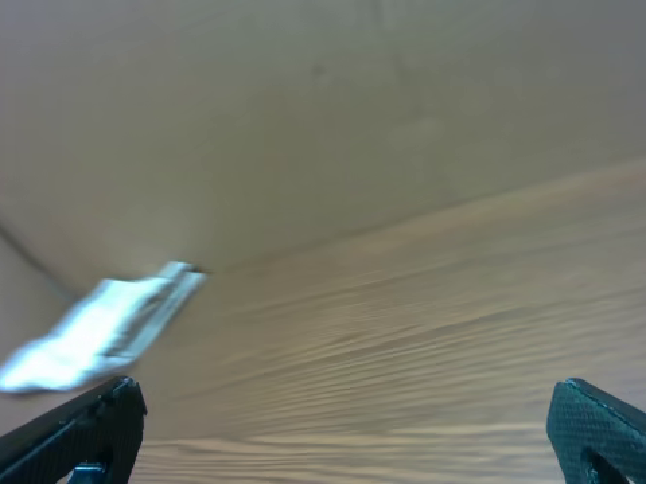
pixel 265,112 or pixel 334,370 in front: pixel 334,370
camera range to pixel 199,459: 396 millimeters
pixel 7,168 or pixel 505,206 nearer camera: pixel 505,206
pixel 334,370 / pixel 265,112 distance: 379 millimeters
estimated depth of pixel 368,233: 662 millimeters
pixel 415,237 depth (from camera): 579 millimeters
Euclidean pixel 415,237–pixel 199,459: 358 millimeters
